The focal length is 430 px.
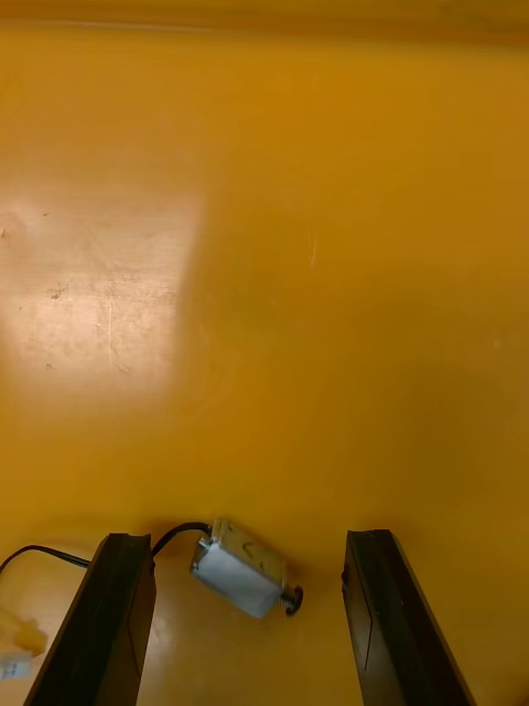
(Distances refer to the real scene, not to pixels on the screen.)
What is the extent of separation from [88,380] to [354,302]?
0.07 metres

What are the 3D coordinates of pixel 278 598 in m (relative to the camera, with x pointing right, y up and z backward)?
(0.006, -0.059, -0.099)

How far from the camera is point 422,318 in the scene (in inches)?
4.26

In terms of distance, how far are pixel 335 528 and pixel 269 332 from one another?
0.173 feet

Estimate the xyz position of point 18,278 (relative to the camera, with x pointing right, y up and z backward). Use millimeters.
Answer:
(-61, 17, -112)

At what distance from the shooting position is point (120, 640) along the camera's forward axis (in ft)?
0.25

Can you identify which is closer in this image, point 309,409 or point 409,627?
point 409,627

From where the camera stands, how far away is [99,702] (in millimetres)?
65

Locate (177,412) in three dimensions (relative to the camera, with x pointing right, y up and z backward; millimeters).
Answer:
(-19, -18, -111)

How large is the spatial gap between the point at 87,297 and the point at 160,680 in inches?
4.01

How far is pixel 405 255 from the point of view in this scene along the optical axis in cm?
10.8

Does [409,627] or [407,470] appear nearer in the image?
[409,627]

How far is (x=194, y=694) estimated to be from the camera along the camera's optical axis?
11.2cm

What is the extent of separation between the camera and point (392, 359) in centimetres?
10.9

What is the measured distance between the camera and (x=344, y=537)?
11.0 centimetres

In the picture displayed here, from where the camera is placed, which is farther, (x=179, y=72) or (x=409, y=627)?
(x=179, y=72)

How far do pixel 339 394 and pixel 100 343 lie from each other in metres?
0.06

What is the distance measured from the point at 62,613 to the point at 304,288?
0.11m

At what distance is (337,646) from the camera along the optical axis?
11.1 cm

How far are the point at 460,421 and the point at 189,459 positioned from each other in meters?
0.07

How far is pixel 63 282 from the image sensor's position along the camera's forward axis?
11.1cm
